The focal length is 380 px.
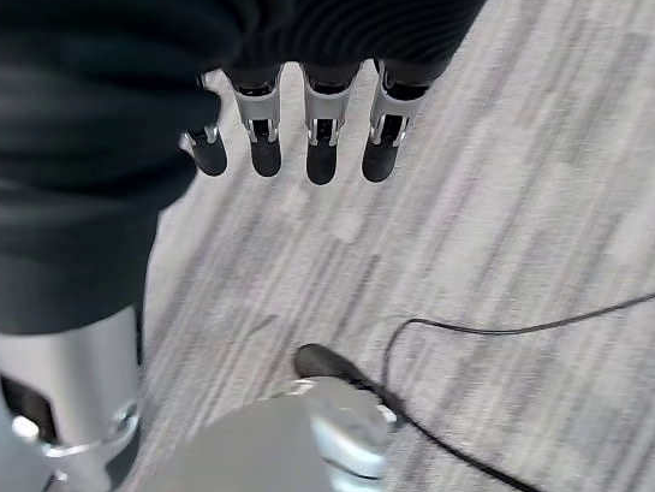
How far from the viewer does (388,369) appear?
1.880 feet

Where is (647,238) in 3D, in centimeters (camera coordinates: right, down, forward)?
(42.4, -0.8, 55.1)

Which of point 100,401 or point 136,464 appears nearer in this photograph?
point 100,401

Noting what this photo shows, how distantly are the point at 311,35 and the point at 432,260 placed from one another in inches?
20.91

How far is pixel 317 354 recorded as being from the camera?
1.874ft

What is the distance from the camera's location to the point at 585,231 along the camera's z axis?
0.564m

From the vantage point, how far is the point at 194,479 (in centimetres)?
14.6

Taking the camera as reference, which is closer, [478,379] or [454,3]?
[454,3]

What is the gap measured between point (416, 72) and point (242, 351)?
1.848ft

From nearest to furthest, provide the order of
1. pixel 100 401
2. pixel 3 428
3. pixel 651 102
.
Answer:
pixel 100 401 < pixel 3 428 < pixel 651 102

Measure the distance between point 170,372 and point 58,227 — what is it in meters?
0.648

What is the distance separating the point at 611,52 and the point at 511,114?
6.20 inches

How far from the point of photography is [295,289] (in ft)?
1.991

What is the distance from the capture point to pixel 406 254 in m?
0.592

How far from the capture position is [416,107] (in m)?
0.144

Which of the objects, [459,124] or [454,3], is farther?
[459,124]

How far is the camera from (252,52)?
8.8 cm

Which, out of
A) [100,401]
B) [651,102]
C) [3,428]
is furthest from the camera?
[651,102]

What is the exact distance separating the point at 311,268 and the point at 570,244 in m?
0.364

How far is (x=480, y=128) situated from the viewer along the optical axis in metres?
0.604

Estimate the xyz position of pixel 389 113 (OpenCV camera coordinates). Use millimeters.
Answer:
(23, -49, 148)

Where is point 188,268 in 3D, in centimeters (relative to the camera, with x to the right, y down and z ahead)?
(-24.2, 4.0, 63.9)

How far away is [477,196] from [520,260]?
0.109m
